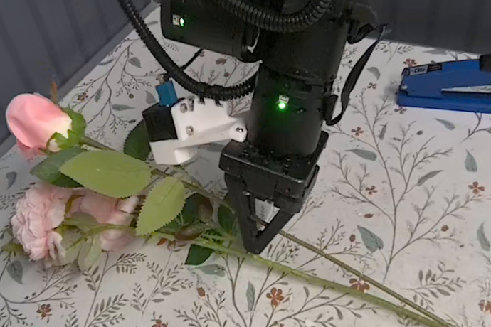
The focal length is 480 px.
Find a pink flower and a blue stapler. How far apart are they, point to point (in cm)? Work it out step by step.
Pink flower: at (37, 119), depth ≈ 39.2 cm
Blue stapler: at (435, 87), depth ≈ 55.6 cm
Gap in the image plane ≈ 39.7 cm
Depth gap = 55.6 - 39.2 = 16.4 cm
Distance = √(gap in the image plane² + depth gap²) = √(39.7² + 16.4²) = 43.0 cm
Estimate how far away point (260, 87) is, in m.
0.34
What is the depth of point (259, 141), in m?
0.35
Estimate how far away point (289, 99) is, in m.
0.33
